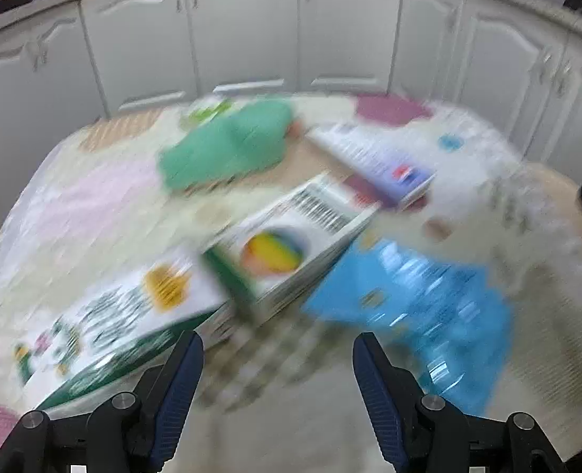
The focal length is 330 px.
Check: the point at (x=505, y=172) nearer than 30 inches to camera? (yes/no) -> Yes
Check: the point at (x=302, y=202) nearer than 17 inches to camera? (yes/no) -> Yes
Check: the point at (x=105, y=28) nearer than 20 inches to camera? (yes/no) -> No
Check: the point at (x=550, y=224) nearer than 20 inches to camera? (yes/no) -> Yes
Check: the point at (x=146, y=152) nearer than 5 inches to camera? (yes/no) -> No
Check: the point at (x=78, y=425) nearer than 5 inches to camera? (yes/no) -> Yes
Estimate how far the point at (x=146, y=152) lies from the point at (x=78, y=425) in the physical scene. (in inches) Round it. Use a full sentence. -> The point at (x=78, y=425) and the point at (x=146, y=152) sit about 11 inches from each other.
the depth at the point at (x=487, y=251) in inches? Round it. Use a full sentence. -> In camera coordinates, the point at (x=487, y=251) has a depth of 9 inches.
